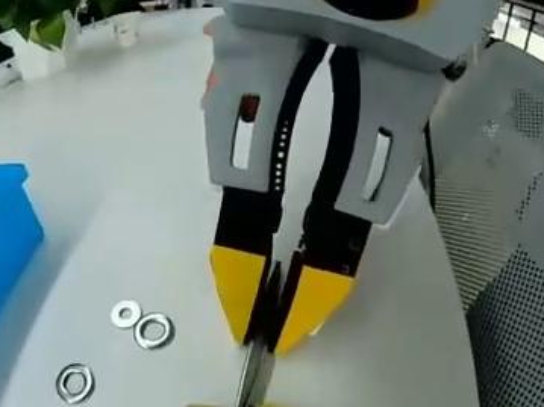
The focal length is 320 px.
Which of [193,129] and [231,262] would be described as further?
[193,129]

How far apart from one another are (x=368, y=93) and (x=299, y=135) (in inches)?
7.65

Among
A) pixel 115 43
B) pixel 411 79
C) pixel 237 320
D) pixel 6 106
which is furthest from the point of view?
pixel 115 43

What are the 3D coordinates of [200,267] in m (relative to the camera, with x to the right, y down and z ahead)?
(-0.038, 0.034, 0.167)

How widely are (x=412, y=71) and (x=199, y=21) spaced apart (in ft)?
3.534

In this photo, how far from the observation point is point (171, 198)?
0.685ft

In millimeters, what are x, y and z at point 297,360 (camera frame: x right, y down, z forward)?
(13, 70, 131)

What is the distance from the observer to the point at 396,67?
0.323 ft

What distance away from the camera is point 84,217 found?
18.9cm

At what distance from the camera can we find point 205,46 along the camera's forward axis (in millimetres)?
608

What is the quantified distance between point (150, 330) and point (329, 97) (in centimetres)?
34.9

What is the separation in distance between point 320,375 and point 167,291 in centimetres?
8.7

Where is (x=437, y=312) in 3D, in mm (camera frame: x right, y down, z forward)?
(97, 57, 158)

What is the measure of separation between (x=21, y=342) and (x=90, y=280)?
0.053 meters

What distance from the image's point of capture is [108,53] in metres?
0.591

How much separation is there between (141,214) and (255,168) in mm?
116

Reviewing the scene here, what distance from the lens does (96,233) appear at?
17.8cm

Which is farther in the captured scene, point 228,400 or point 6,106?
point 6,106

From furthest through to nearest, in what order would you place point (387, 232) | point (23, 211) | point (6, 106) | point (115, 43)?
point (115, 43) → point (6, 106) → point (387, 232) → point (23, 211)

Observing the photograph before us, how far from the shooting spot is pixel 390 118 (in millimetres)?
105

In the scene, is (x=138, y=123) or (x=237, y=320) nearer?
(x=237, y=320)

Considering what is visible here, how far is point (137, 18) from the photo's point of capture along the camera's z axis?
62.4 cm

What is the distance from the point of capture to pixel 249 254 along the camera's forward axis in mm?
115
